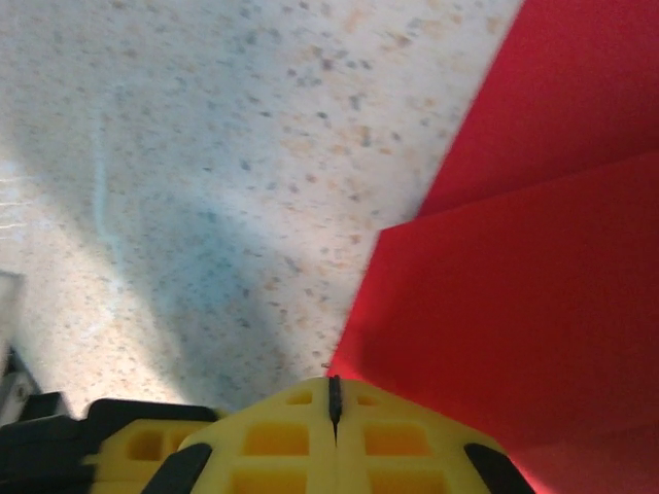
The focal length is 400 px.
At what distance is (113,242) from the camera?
0.197 metres

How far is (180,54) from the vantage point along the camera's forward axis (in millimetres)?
133

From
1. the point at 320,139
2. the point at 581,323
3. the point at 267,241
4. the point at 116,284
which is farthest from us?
the point at 116,284

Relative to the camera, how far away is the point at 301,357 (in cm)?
12.4

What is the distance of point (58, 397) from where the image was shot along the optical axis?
0.485ft

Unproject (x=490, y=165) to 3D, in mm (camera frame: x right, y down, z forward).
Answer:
(31, -17, 77)

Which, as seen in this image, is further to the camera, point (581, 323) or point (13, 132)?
point (13, 132)

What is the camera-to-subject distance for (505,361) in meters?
0.081

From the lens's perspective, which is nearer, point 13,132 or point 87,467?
point 87,467

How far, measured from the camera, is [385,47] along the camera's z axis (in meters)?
0.086

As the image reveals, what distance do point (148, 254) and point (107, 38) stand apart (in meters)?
0.090

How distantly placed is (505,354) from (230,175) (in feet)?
0.309

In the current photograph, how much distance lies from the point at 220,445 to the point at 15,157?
0.993ft

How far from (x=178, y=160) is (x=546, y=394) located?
13.4 centimetres

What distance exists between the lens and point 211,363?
160 millimetres

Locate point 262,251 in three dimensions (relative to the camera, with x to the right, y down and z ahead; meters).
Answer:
(-0.022, 0.000, 0.126)

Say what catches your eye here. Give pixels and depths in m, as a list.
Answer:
- overlapping red layers (515,309): 0.077 m

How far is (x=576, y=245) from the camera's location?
69 millimetres
